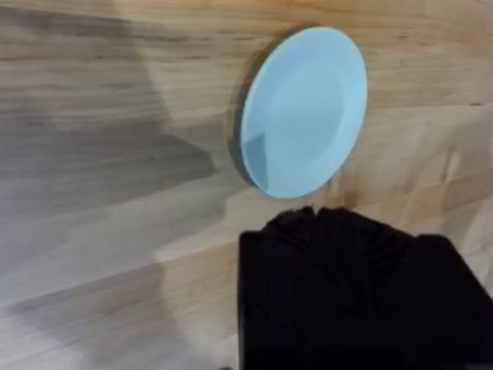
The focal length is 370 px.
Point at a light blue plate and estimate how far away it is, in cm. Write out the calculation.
Position in the image: (307, 96)
Opposite edges: (267, 192), (339, 32)
Size in pixels = sqrt((339 - 267)**2 + (192 - 32)**2) = 175 px
True size ~ 11.3 cm
Depth = focal length * true size / size in pixels = 370 * 11.3 / 175 = 23.9 cm
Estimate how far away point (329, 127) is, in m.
0.271
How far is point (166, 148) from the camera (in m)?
0.207
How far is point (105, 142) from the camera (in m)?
0.186
